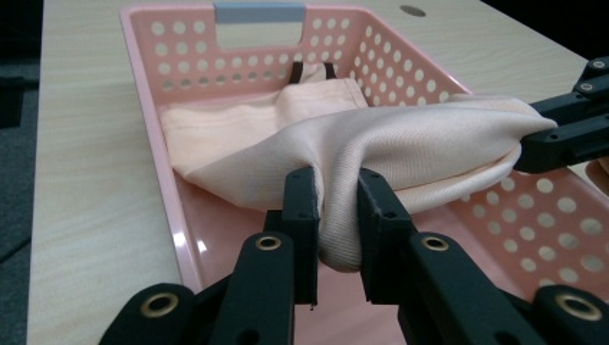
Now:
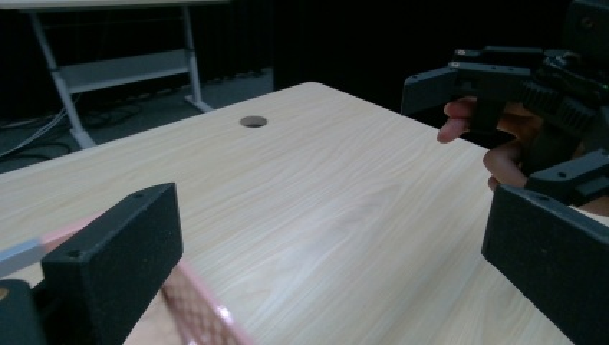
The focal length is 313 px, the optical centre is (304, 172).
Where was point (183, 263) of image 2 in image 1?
[417, 49]
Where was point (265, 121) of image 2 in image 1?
[423, 13]
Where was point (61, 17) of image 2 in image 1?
out of view
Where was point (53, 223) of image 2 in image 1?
[256, 31]
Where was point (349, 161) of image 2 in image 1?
[507, 66]
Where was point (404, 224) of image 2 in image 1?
hidden
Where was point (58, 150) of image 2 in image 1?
hidden
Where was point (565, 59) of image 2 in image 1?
moved
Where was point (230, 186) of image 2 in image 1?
hidden
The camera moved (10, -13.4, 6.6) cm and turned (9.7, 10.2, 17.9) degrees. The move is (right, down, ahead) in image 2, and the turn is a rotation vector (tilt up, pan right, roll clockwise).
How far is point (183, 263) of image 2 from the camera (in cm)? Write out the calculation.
Same point in image 1: (417, 49)
Lens distortion: small
Without the rotation = (417, 49) rotated by (-9.7, -10.2, -17.9) degrees = (323, 92)
Parallax in y = 92 - 263 = -171 px
Pixels from centre = 92 - 172 = -80 px
Depth = (focal length * move down - pixels from centre * move ahead) / parallax = (313 * (-13.4) - (-80) * 6.6) / (-171) = (-4194.2 - (-528)) / (-171) = -3666.2 / (-171) = 21.4 cm
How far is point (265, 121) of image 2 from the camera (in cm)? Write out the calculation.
Same point in image 1: (423, 13)
Lens distortion: small
Without the rotation = (423, 13) rotated by (-9.7, -10.2, -17.9) degrees = (317, 61)
Parallax in y = 61 - 121 = -60 px
Pixels from centre = 61 - 172 = -111 px
Depth = (focal length * move down - pixels from centre * move ahead) / parallax = (313 * (-13.4) - (-111) * 6.6) / (-60) = (-4194.2 - (-732.6)) / (-60) = -3461.6 / (-60) = 57.7 cm
